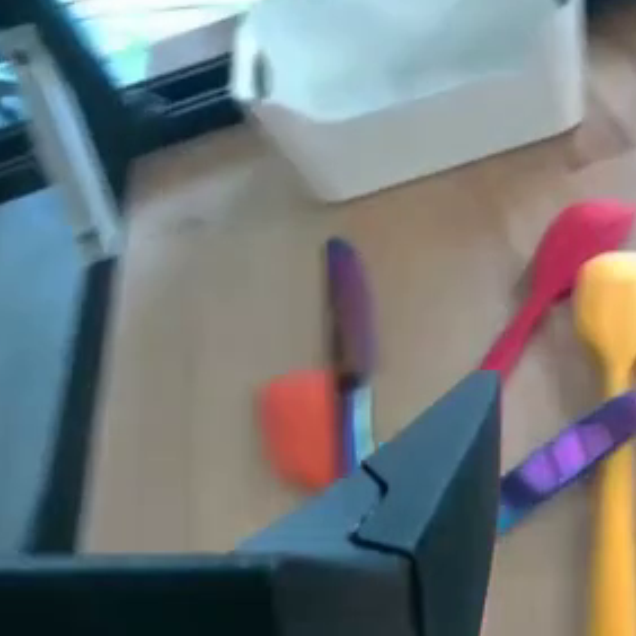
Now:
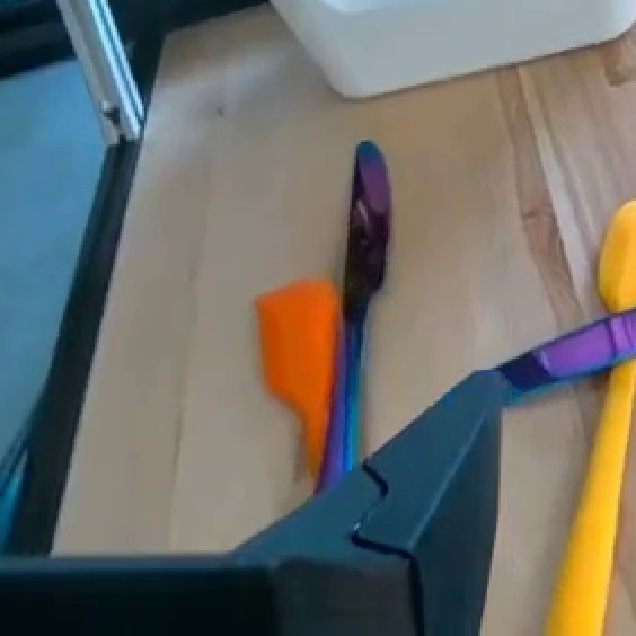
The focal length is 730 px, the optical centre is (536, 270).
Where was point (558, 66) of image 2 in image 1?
[518, 159]
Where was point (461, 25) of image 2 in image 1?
[429, 129]
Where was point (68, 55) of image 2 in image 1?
[34, 186]
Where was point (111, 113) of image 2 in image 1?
[87, 236]
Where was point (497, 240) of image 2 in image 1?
[483, 315]
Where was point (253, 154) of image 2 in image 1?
[235, 260]
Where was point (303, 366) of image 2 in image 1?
[310, 449]
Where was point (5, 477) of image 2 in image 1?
hidden
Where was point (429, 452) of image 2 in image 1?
on the gripper
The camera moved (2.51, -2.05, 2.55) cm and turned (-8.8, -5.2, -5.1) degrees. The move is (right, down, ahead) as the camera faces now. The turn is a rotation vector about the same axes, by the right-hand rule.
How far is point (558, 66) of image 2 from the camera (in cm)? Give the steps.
In image 1: (518, 159)
Lens distortion: small
With the camera's turn undone = (518, 159) rotated by (8.8, 5.2, 5.1) degrees = (600, 42)
Disparity in x = 600 - 558 = 42 px
Pixels from centre = 600 - 536 = 64 px
Depth = (focal length * move right - pixels from centre * move ahead) / disparity = (730 * 2.51 - 64 * 2.55) / 42 = (1832.3 - 163.2) / 42 = 1669.1 / 42 = 39.7 cm
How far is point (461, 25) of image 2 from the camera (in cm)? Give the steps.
In image 1: (429, 129)
Lens distortion: small
With the camera's turn undone = (429, 129) rotated by (8.8, 5.2, 5.1) degrees = (511, 4)
Disparity in x = 511 - 461 = 50 px
Pixels from centre = 511 - 536 = -25 px
Depth = (focal length * move right - pixels from centre * move ahead) / disparity = (730 * 2.51 - (-25) * 2.55) / 50 = (1832.3 - (-63.75)) / 50 = 1896.05 / 50 = 37.9 cm
